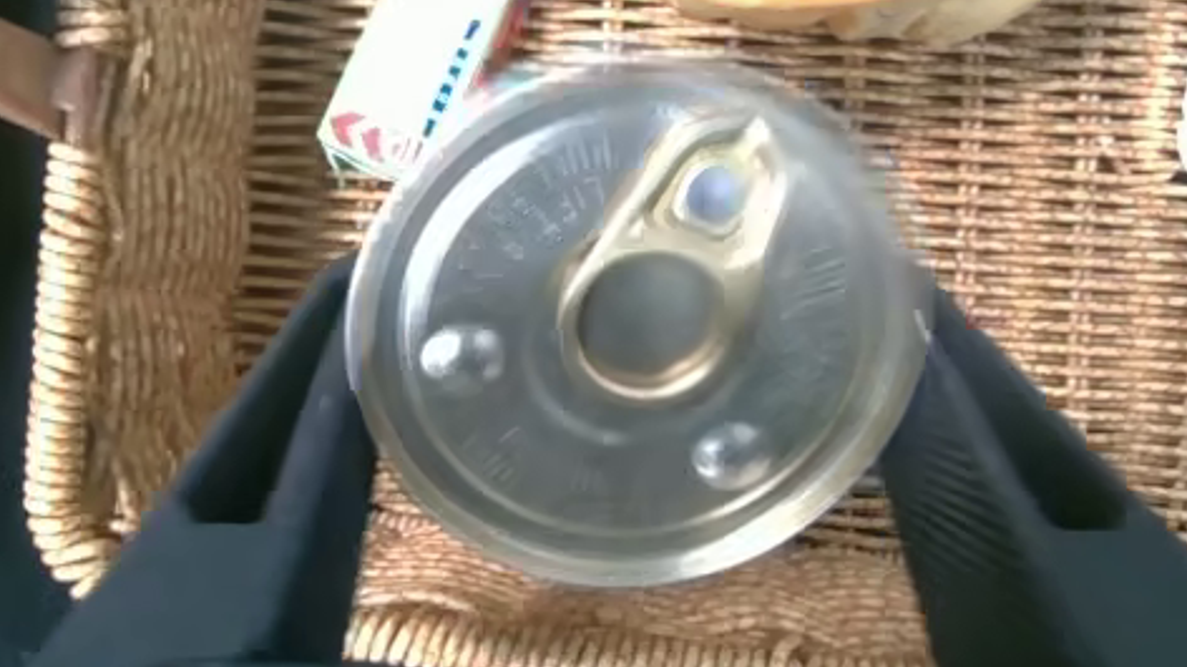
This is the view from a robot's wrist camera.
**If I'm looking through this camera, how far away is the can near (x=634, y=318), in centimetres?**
9.3cm

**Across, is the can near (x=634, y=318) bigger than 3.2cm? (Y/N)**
Y

